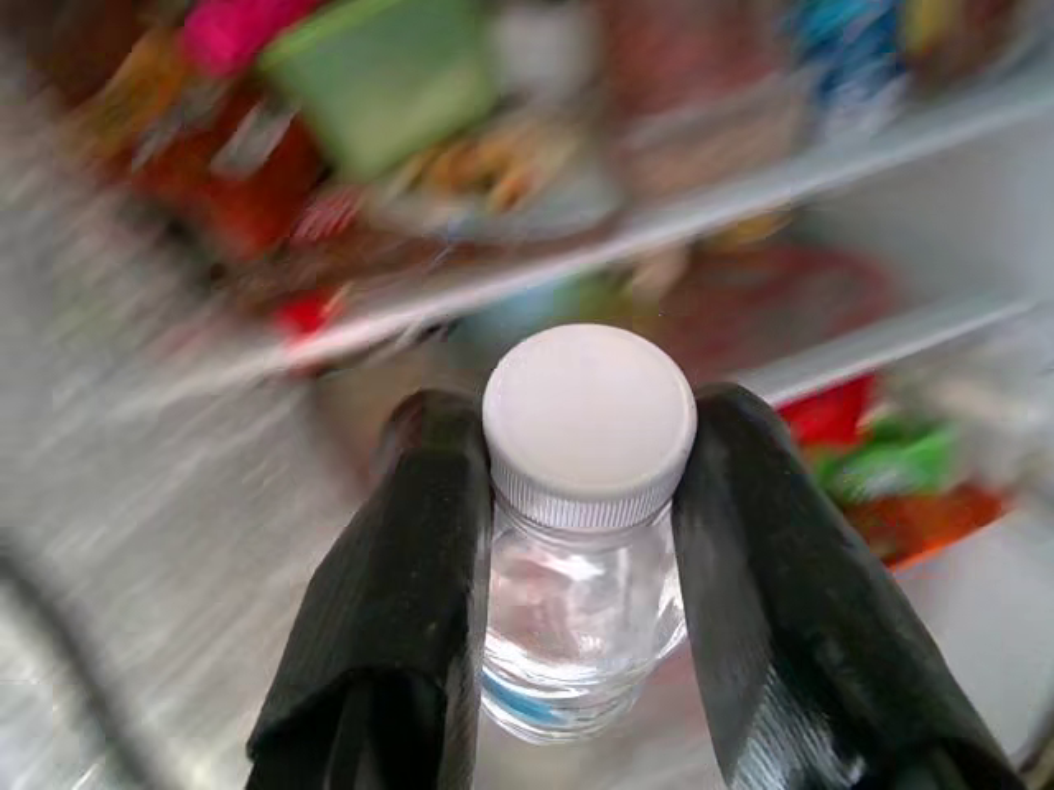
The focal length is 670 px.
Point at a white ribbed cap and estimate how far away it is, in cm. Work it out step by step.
Pixel: (587, 404)
Opposite edges: (485, 427), (694, 427)
Size in pixels = 694 − 485 = 209 px
Real size ≈ 2.7 cm
Depth = focal length × real size / size in pixels = 670 × 2.7 / 209 = 8.7 cm
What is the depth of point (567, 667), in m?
0.12
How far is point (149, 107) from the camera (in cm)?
29.5
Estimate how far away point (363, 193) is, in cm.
35.4
